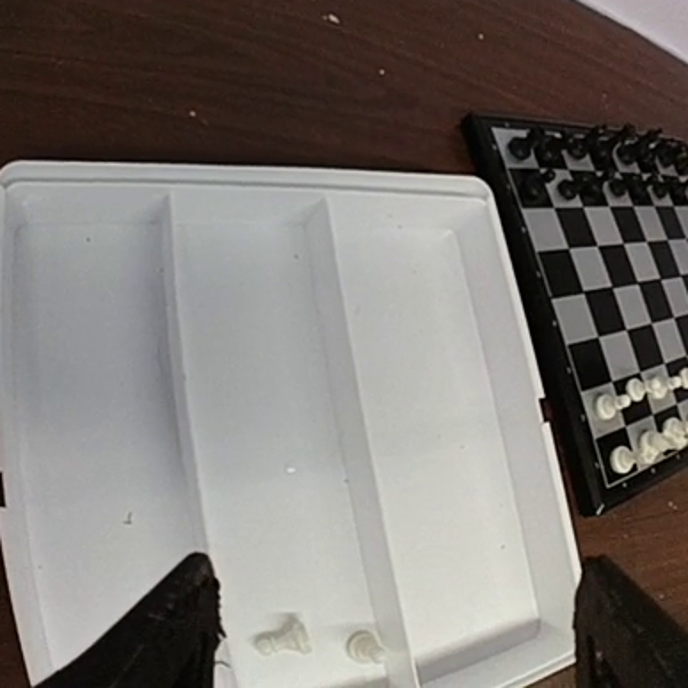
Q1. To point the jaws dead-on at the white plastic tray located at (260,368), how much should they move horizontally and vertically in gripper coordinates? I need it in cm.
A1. left by 6.9 / down by 7.3

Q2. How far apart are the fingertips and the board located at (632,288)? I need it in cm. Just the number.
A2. 37.4

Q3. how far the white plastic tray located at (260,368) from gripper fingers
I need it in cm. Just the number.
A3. 20.7

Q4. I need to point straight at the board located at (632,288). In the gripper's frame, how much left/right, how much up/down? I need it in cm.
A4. right by 17.2 / down by 9.3

